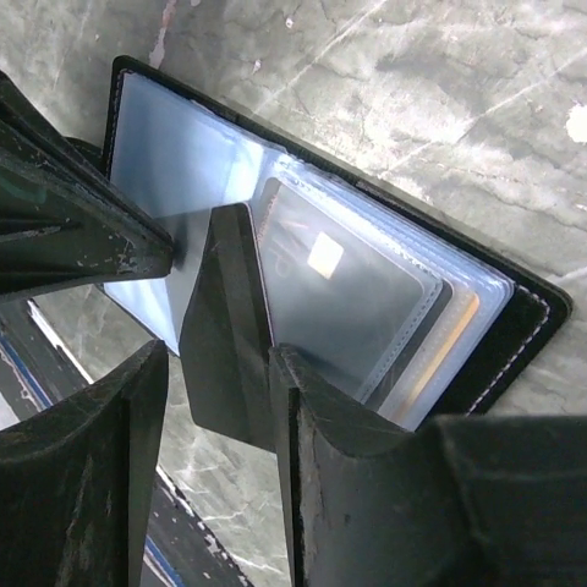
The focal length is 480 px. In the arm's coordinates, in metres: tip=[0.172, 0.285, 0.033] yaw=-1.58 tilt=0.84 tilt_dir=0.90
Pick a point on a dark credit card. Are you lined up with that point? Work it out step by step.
Dark credit card: at (228, 306)
Spot straight below the gripper: (256, 328)
Error right in the image ≈ -0.012 m
Error up in the image ≈ 0.004 m
Image right, in the arm's axes = (cos(yaw), sin(yaw)) = (cos(-1.58), sin(-1.58)) = (-0.009, -1.000)
Image up, in the arm's axes = (-sin(yaw), cos(yaw)) = (1.000, -0.009)
Move = error right * image right + error up * image up = -0.012 * (-0.009, -1.000) + 0.004 * (1.000, -0.009) = (0.004, 0.012) m
New position = tip + move = (0.172, 0.285) + (0.004, 0.012) = (0.176, 0.297) m
Distance to move = sqrt(0.004^2 + 0.012^2) = 0.013 m
Lined up (within 0.02 m)? 0.013 < 0.02, so yes
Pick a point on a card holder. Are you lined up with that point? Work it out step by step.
Card holder: at (537, 319)
Spot straight below the gripper: (256, 328)
Error right in the image ≈ 0.076 m
Error up in the image ≈ 0.027 m
Image right, in the arm's axes = (cos(yaw), sin(yaw)) = (cos(-1.58), sin(-1.58)) = (-0.009, -1.000)
Image up, in the arm's axes = (-sin(yaw), cos(yaw)) = (1.000, -0.009)
Move = error right * image right + error up * image up = 0.076 * (-0.009, -1.000) + 0.027 * (1.000, -0.009) = (0.026, -0.076) m
New position = tip + move = (0.172, 0.285) + (0.026, -0.076) = (0.198, 0.209) m
Distance to move = sqrt(0.026^2 + (-0.076)^2) = 0.080 m
Lined up (within 0.02 m)? 0.080 >= 0.02, so no
